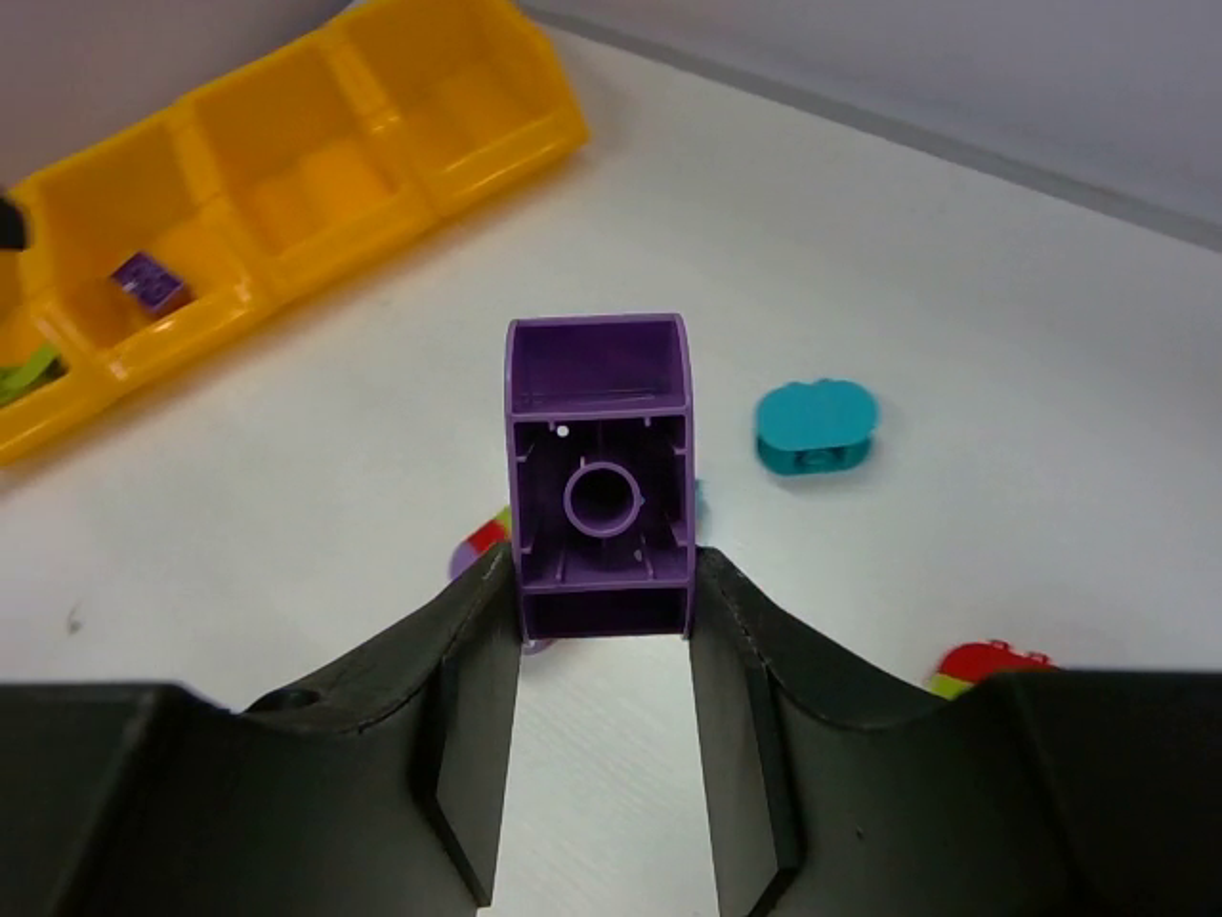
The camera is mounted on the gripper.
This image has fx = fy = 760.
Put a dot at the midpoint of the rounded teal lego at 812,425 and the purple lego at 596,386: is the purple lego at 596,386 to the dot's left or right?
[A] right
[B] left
[B] left

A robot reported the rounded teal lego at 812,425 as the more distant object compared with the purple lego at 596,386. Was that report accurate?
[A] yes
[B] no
[A] yes

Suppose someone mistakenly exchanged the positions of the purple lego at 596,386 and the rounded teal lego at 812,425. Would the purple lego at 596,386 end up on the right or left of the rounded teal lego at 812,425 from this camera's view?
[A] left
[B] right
[B] right

